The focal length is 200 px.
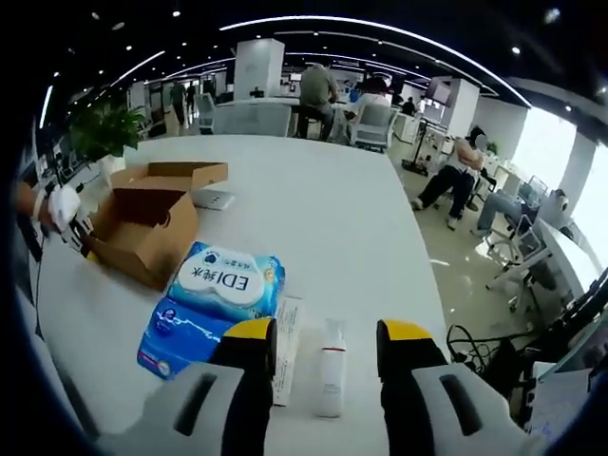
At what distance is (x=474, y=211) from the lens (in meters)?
2.449

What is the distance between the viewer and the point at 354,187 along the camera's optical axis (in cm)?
55.8

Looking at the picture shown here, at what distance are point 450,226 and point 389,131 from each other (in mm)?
1310

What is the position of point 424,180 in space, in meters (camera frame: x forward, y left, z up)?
(2.787, -1.720, 0.842)

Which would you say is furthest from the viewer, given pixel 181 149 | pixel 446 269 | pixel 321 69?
pixel 321 69

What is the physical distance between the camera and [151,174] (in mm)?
434

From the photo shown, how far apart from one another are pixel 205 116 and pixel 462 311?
3.420 meters

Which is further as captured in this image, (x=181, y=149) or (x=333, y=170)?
(x=181, y=149)

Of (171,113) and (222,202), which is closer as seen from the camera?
(222,202)

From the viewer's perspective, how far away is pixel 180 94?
3548 millimetres

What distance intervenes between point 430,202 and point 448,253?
704 mm

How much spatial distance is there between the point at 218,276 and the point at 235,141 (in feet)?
2.714

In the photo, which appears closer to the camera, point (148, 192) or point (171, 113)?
point (148, 192)

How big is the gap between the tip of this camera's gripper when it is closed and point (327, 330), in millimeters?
125

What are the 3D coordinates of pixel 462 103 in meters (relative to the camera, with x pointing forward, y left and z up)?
(2.315, -2.645, 2.351)

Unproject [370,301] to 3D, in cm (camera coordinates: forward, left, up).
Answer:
(28.8, -8.3, -10.5)

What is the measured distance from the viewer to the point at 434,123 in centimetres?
236.8

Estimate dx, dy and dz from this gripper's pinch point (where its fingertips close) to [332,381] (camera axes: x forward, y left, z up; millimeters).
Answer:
(58, -9, -116)

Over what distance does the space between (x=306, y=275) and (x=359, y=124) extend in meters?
2.131

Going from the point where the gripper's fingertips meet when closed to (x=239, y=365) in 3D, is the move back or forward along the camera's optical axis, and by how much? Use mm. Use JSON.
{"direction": "back", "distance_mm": 62}

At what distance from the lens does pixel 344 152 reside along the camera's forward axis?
2.623ft

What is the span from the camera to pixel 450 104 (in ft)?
6.998

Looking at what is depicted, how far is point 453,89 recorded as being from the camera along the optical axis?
2.012 metres

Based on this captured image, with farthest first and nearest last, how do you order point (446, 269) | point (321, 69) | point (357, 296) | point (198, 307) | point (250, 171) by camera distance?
point (321, 69), point (446, 269), point (250, 171), point (357, 296), point (198, 307)

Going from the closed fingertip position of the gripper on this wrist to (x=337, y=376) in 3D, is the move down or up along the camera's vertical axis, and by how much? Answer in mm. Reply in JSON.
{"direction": "down", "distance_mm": 109}

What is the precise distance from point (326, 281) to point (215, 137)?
3.290 ft

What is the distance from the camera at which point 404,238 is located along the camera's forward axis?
0.409 m
